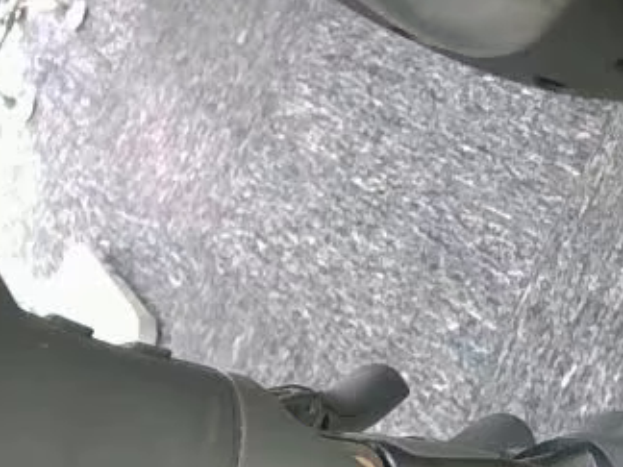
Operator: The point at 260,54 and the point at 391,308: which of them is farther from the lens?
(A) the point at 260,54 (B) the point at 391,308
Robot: (A)
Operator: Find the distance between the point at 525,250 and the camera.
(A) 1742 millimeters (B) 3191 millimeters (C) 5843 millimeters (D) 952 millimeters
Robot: (D)
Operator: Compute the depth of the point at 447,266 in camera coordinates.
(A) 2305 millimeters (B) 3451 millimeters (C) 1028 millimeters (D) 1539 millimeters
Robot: (C)
